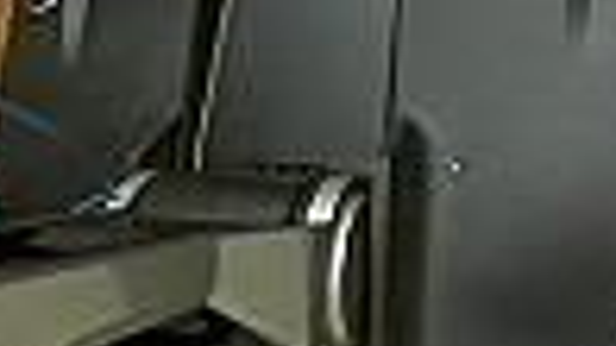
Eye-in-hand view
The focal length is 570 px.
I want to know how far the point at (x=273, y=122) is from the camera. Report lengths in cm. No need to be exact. 50 cm
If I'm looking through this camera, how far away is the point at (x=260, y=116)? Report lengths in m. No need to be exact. 0.51 m
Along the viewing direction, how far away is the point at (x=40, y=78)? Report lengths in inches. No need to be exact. 23 in
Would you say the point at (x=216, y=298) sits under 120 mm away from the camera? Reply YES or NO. NO
